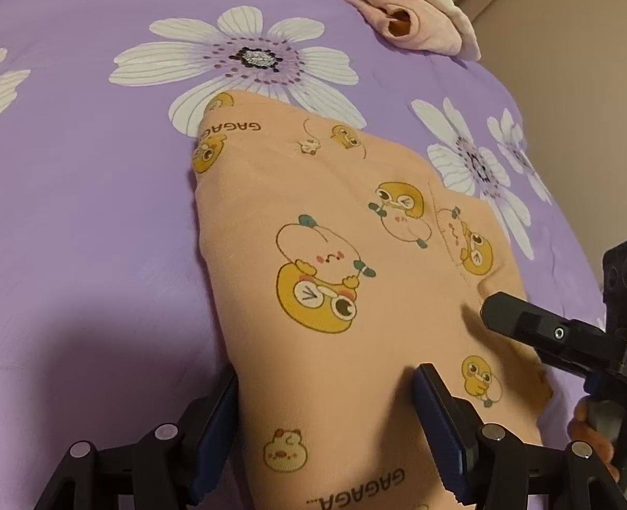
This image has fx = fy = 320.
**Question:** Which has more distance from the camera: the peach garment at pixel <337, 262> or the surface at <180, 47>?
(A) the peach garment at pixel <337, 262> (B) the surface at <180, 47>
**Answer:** B

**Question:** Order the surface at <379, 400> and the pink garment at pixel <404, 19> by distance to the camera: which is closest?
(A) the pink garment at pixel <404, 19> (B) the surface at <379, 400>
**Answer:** B

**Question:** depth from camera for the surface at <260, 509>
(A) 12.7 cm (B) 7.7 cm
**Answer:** B

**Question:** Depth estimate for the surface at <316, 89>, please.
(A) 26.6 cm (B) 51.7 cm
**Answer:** A

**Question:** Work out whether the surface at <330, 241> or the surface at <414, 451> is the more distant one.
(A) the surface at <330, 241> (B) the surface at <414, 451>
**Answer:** A

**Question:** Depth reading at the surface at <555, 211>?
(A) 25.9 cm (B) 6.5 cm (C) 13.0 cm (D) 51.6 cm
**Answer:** D

